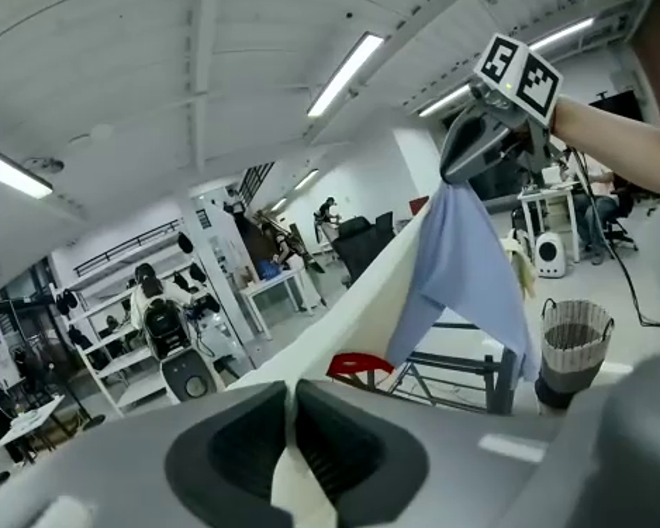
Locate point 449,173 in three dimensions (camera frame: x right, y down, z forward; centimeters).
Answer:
(15.5, -11.5, 25.5)

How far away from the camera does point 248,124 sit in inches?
97.51

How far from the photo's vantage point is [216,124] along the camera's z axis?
6.963ft

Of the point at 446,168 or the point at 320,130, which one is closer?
the point at 446,168

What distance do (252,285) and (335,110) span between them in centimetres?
291.8

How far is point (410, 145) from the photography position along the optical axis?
12.927 feet

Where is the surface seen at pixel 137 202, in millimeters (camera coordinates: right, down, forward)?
(-2729, -967, 2248)

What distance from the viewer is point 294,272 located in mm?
3020

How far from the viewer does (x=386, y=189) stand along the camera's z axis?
4410 millimetres

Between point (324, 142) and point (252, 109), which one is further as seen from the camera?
point (324, 142)

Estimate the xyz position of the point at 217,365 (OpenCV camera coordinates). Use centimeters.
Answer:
(-101.9, 95.0, 165.4)

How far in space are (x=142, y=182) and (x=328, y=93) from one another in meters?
2.773

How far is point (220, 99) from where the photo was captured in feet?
5.740

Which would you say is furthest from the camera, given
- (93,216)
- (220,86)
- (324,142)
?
(324,142)

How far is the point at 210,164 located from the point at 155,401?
3.553 m

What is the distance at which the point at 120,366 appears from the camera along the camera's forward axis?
162.8 centimetres

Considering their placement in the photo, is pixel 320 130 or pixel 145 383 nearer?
pixel 145 383

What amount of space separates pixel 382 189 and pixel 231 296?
3671 millimetres

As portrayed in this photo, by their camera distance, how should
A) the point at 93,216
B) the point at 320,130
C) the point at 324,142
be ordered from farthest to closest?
1. the point at 324,142
2. the point at 320,130
3. the point at 93,216

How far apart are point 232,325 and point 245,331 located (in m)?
0.219

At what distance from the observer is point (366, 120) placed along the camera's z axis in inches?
155.15

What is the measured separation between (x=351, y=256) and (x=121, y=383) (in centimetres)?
394.3

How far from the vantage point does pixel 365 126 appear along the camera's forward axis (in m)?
4.028
